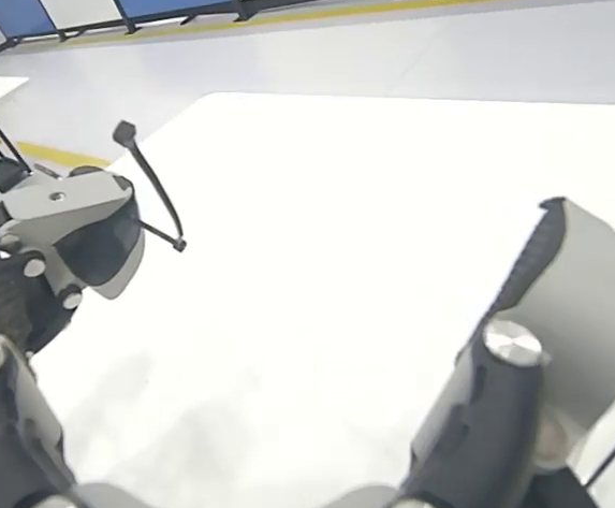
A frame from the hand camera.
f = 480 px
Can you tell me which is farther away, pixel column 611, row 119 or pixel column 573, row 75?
pixel column 573, row 75
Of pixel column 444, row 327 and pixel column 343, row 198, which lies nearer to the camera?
pixel column 444, row 327
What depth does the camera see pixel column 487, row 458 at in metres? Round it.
0.07 meters
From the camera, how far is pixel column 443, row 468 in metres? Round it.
0.07 meters
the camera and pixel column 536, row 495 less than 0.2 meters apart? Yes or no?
yes
